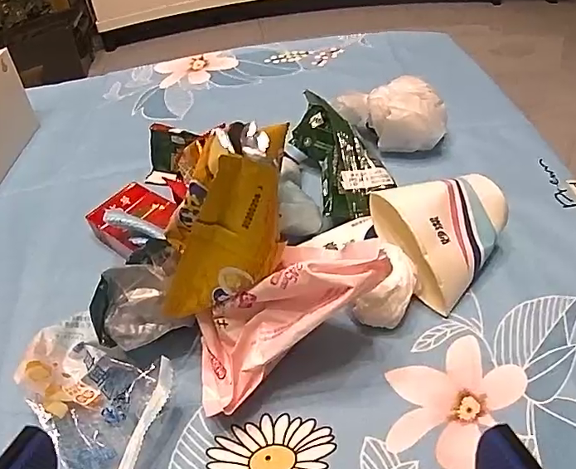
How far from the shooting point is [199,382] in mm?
304

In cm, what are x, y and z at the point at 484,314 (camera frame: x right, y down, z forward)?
(13.3, 5.1, 32.3)

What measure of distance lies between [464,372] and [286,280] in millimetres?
133

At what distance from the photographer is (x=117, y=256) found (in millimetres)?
401

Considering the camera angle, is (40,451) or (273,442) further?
(273,442)

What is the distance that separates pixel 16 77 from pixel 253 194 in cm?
46.5

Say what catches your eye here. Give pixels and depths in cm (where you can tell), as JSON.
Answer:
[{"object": "white plastic wad", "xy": [406, 111], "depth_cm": 42.2}, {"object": "yellow wrapper", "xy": [224, 227], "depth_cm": 24.2}, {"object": "pink bag", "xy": [278, 319], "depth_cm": 26.3}, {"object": "red packet", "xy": [128, 215], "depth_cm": 36.7}, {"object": "green packet", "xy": [344, 161], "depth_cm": 38.4}, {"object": "clear blue-printed wrapper", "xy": [99, 410]}]

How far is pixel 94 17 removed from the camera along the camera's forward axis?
1.788 m

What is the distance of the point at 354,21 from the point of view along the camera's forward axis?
1.814 meters

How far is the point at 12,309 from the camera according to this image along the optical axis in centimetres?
36.9

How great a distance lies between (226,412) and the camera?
0.885ft

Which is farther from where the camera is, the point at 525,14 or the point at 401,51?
the point at 525,14

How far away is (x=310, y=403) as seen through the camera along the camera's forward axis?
28.8 centimetres

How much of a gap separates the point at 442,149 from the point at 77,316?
34.7 centimetres

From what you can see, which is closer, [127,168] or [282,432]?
[282,432]

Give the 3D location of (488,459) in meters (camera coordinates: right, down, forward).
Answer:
(0.044, 0.047, 0.096)

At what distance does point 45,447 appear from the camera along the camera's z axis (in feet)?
0.301

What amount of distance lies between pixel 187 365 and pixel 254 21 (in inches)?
72.30
